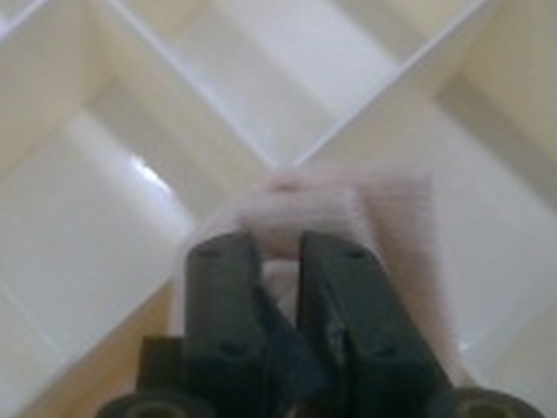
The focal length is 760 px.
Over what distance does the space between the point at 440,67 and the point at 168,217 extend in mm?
70

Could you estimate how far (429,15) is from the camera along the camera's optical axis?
0.188m

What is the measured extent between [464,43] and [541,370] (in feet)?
0.247

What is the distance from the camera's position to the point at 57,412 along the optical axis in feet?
0.501

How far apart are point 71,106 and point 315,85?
0.060m

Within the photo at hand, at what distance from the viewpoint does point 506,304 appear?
0.591 ft

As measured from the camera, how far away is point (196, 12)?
0.632ft

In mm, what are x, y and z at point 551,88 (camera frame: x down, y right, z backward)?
(-26, 58, -170)

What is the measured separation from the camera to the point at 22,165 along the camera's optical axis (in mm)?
182

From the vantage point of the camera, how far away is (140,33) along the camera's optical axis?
0.141 m

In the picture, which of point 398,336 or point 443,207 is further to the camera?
point 443,207

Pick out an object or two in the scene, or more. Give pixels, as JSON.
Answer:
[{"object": "pale pink block", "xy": [384, 231]}]

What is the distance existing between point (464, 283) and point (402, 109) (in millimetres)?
43

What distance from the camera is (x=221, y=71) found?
191mm

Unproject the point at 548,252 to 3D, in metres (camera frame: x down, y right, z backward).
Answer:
(0.010, 0.062, -0.183)

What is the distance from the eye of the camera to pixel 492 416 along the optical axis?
0.071 meters

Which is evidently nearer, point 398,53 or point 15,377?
point 15,377
